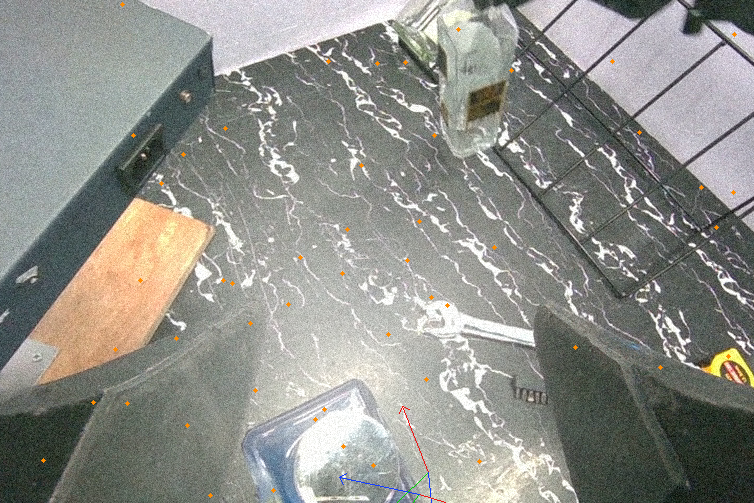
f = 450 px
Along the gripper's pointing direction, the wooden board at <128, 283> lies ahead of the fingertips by 18.3 centimetres.
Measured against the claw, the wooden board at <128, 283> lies left.
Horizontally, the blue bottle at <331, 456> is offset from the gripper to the left.
